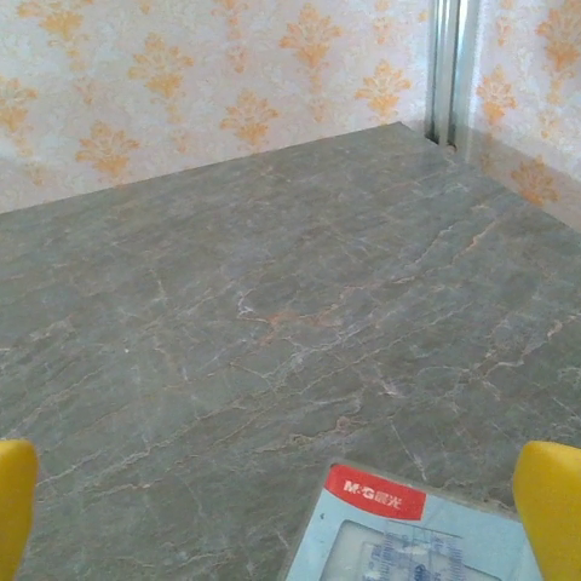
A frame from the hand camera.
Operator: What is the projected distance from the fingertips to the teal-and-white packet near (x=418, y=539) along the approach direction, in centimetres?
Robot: Approximately 4.2 centimetres
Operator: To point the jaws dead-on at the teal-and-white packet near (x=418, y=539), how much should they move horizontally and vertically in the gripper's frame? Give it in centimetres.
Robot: 5.0 centimetres to the right, then 8.1 centimetres down
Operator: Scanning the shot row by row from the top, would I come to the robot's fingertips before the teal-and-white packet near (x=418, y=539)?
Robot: Yes
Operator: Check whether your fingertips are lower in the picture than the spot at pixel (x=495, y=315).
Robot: Yes
